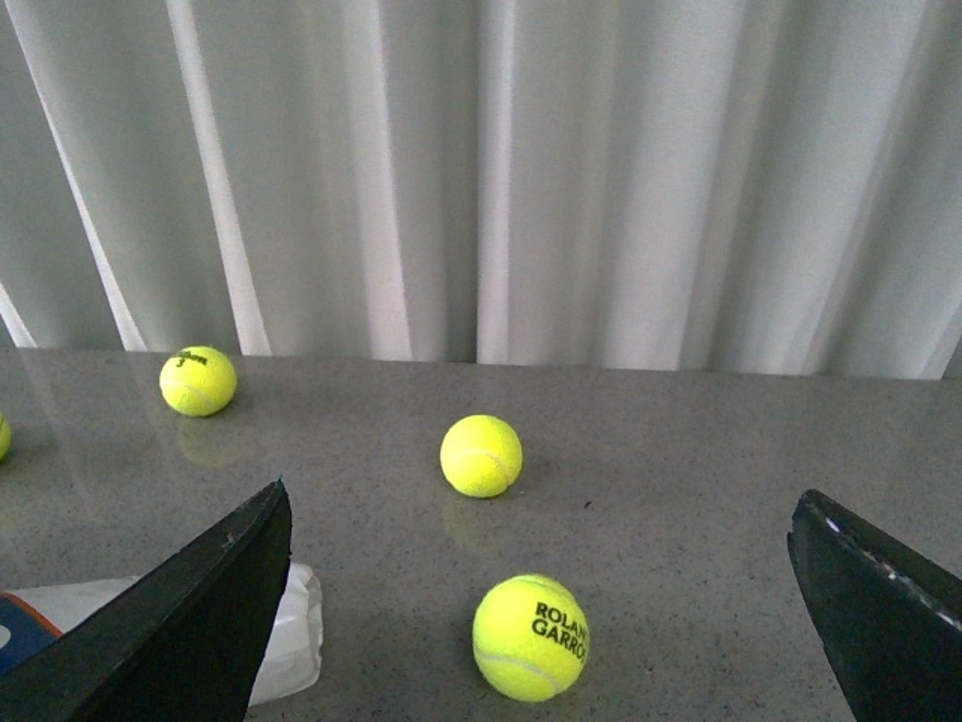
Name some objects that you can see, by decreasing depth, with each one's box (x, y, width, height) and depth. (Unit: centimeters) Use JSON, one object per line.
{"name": "white curtain", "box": [0, 0, 962, 378], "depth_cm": 61.1}
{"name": "yellow tennis ball", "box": [159, 346, 78, 71], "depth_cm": 57.8}
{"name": "yellow tennis ball", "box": [440, 415, 83, 83], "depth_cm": 47.5}
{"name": "yellow tennis ball", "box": [473, 575, 116, 127], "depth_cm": 33.0}

